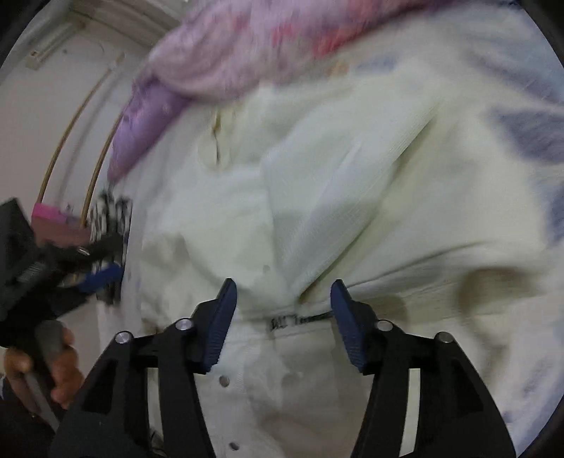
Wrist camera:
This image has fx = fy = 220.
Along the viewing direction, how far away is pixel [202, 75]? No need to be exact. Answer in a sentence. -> Pixel [202, 75] appears at a camera distance of 37 centimetres.
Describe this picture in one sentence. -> A black two-fingered gripper reaches over a pile of pale, crumpled fabric, with a second dark device at the left and a pink and purple patterned cloth behind.
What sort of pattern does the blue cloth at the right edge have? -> A pale, blurry pattern on blue
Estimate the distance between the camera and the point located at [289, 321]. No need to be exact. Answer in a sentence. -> The distance between the camera and the point located at [289, 321] comes out to 19 centimetres.
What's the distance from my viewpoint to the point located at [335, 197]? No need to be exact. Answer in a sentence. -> Relative to the camera, the point located at [335, 197] sits at a depth of 19 centimetres.
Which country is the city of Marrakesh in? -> Marrakesh is in Morocco.
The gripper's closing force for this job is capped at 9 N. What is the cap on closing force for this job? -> 9 N
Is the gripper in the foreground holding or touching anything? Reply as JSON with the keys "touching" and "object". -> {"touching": true, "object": "white fabric"}
